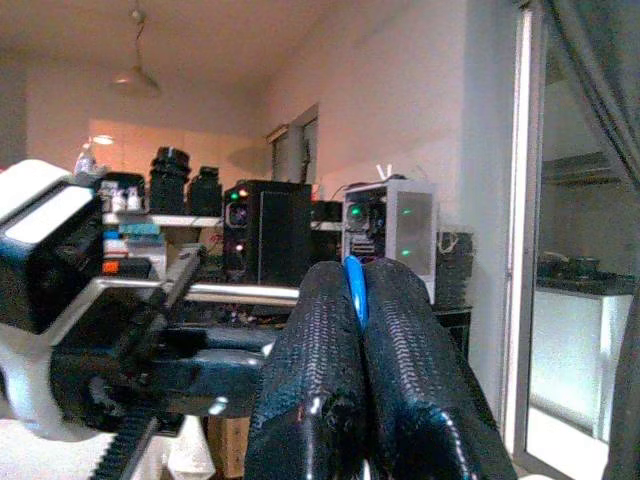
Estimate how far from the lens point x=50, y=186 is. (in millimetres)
Close to 140mm.
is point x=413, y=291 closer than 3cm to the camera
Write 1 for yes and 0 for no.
0
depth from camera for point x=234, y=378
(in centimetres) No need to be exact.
Approximately 15cm.
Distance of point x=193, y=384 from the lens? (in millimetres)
Point x=193, y=384 sits about 147mm away.
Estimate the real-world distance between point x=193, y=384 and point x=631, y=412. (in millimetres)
They're about 1332mm apart.
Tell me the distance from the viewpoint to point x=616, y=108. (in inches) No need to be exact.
Depth: 44in.
